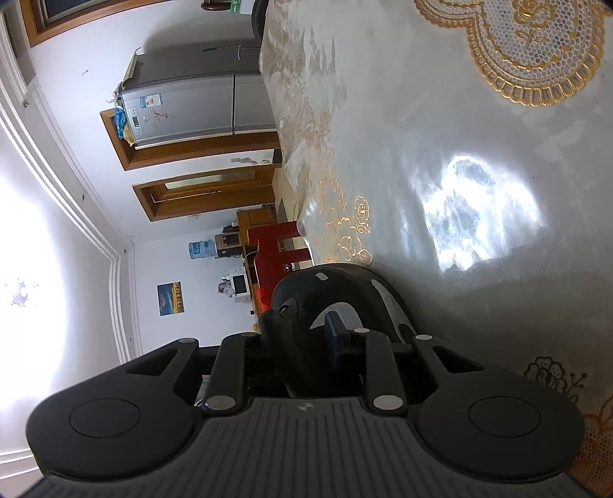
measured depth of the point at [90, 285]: 2.8 m
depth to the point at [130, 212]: 3.4 m
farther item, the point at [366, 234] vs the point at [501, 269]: the point at [366, 234]
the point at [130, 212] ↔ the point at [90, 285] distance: 1.2 m
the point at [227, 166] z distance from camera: 3.3 m
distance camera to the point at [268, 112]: 2.0 m
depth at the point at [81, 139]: 2.1 m
